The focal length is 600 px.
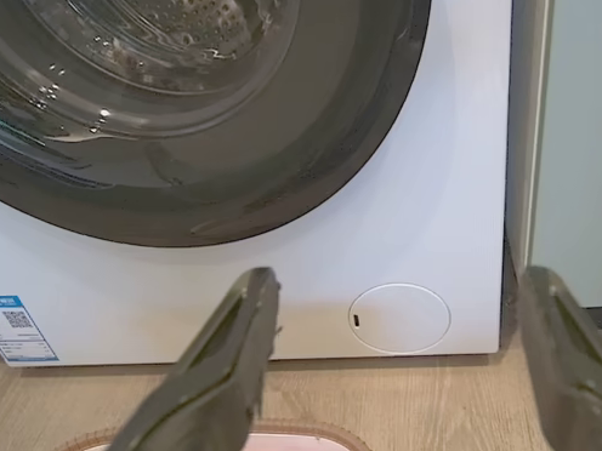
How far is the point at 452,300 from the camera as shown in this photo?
630 millimetres

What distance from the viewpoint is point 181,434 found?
0.080 m

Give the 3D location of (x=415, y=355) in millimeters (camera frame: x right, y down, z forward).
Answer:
(138, 158, 724)

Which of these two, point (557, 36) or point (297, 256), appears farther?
point (297, 256)

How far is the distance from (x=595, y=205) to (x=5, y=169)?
1.794 ft

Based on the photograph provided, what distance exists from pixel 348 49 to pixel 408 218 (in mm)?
191

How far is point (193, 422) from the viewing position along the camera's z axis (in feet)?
0.268

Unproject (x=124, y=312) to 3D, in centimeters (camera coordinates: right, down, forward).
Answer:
(-19.4, 9.5, 70.9)

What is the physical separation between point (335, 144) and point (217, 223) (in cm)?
13.9

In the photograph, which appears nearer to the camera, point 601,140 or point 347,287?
point 601,140

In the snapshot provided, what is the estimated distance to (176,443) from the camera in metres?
0.079

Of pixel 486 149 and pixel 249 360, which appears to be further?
pixel 486 149

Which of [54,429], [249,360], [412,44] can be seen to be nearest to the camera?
[249,360]

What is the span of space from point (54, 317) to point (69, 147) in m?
0.252

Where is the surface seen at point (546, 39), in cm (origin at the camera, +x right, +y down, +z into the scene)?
(20.0, -15.3, 46.0)

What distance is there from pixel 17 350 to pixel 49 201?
28.3cm

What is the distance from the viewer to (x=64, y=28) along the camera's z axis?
1.754 ft

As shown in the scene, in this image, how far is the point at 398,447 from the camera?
0.636m

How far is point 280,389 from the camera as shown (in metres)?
0.730

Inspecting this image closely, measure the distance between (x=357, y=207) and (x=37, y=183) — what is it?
289 mm

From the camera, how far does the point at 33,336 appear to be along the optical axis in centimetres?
75.9

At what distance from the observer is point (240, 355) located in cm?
9.1

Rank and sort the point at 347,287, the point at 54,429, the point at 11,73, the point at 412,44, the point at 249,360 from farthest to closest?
the point at 54,429 > the point at 347,287 > the point at 11,73 > the point at 412,44 > the point at 249,360
